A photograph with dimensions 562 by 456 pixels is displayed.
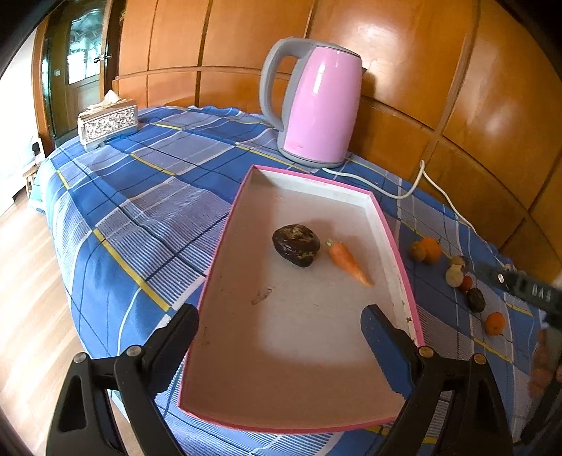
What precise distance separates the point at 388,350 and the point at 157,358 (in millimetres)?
92

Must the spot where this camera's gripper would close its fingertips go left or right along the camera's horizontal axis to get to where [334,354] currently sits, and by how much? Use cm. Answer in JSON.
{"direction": "right", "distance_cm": 4.6}

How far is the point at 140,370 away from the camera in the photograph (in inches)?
2.17

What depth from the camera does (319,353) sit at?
6.28 inches

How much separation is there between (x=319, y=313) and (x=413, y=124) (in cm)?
50.3

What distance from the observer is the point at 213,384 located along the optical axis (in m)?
0.128

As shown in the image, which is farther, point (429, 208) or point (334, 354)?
point (429, 208)

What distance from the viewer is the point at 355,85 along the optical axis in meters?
0.289

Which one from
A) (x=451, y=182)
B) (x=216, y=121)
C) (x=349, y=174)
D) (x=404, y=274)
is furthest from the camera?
(x=216, y=121)

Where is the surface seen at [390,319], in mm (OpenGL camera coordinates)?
(113, -77, -191)

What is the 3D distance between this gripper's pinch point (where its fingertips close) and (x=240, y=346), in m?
0.059

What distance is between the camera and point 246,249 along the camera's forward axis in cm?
22.2

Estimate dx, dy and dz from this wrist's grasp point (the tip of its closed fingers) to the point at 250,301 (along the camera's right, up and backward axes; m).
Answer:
(-0.025, -0.015, -0.052)

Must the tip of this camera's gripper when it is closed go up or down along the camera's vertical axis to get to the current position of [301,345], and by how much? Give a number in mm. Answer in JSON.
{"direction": "down", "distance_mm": 48}

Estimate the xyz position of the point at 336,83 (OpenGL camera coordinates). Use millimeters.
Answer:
(96, 270, -279)

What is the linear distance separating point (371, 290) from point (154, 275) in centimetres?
22.1

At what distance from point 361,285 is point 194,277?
0.170m

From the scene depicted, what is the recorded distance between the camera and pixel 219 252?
186 mm

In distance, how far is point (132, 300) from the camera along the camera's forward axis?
16.1 cm

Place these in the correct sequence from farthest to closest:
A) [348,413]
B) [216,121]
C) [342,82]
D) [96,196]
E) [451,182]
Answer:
[216,121] → [451,182] → [342,82] → [96,196] → [348,413]

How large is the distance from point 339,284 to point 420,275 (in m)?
0.143

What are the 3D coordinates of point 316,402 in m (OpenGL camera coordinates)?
(0.028, -0.120, -0.130)

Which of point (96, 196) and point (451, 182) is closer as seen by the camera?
point (96, 196)

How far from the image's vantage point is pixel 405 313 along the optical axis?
7.05 inches

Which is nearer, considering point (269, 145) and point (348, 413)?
point (348, 413)

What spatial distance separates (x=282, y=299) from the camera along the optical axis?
0.622ft

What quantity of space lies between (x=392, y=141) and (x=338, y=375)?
52.3 cm
